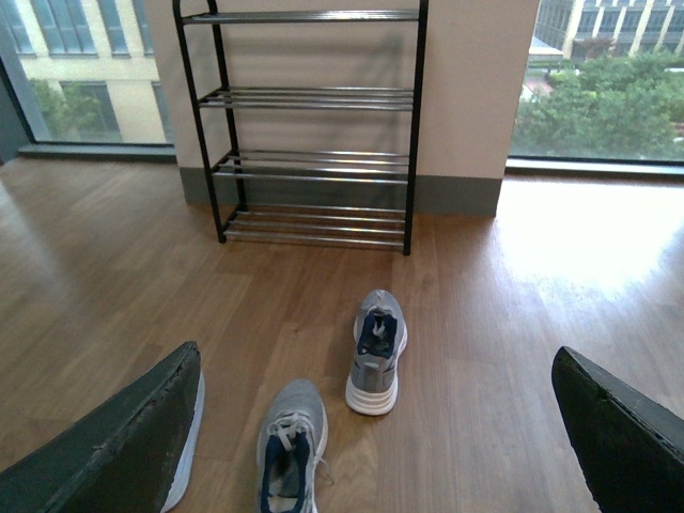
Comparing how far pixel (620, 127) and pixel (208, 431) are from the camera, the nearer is pixel (208, 431).
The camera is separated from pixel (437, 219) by 50.2 inches.
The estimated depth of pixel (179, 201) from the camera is 55.0 inches.
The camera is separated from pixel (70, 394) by 29.4 inches.
